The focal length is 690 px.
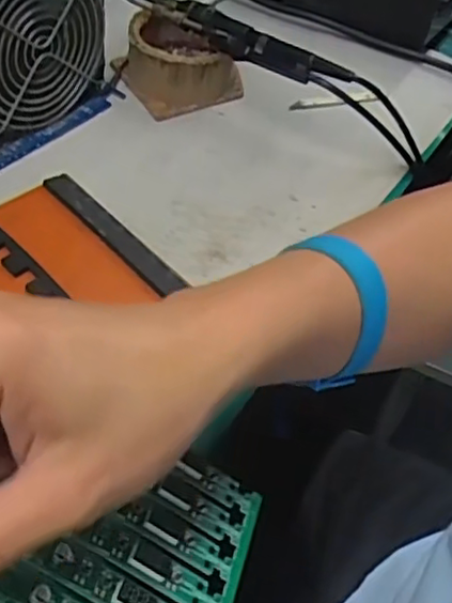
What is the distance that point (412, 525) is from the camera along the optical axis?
2.011ft

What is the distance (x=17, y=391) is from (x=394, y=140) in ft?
1.274

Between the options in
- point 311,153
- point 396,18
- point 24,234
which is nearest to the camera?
point 24,234

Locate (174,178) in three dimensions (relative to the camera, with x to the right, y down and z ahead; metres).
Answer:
(-0.037, -0.088, 0.490)

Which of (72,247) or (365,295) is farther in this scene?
(72,247)

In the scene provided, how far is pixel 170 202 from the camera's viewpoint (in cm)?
47.4

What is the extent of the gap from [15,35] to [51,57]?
38 mm

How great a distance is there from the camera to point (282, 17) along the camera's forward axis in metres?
0.633

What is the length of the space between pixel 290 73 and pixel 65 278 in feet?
0.740

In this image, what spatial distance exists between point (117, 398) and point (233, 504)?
0.123 metres

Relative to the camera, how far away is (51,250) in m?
0.431

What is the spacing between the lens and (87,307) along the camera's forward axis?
0.769ft

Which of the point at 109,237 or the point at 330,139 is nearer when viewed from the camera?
the point at 109,237

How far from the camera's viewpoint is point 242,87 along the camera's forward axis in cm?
56.0

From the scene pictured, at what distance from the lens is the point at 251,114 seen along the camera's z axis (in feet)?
1.804

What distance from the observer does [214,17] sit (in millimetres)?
519

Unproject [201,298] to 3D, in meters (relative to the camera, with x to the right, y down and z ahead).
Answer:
(-0.009, -0.001, 0.262)

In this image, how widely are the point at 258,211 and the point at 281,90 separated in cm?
12.8

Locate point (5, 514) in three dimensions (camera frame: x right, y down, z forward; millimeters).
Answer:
(-65, 63, 201)

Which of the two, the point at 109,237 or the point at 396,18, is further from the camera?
the point at 396,18

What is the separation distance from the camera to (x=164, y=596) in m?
0.270

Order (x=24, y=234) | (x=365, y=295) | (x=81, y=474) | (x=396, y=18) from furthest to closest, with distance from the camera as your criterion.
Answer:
(x=396, y=18) > (x=24, y=234) > (x=365, y=295) > (x=81, y=474)

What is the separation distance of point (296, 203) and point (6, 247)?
0.198 metres
